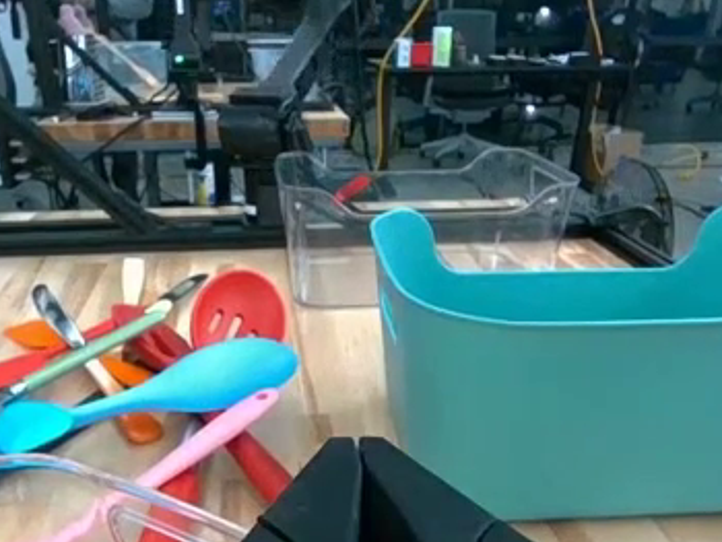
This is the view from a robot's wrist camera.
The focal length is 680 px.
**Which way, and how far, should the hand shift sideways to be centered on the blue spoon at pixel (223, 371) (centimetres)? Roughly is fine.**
left 6 cm

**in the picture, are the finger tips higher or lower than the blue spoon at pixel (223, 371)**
lower

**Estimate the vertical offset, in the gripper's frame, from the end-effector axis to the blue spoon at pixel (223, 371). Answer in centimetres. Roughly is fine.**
down 9 cm

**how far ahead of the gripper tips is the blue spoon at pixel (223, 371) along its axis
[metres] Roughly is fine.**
roughly 0.27 m

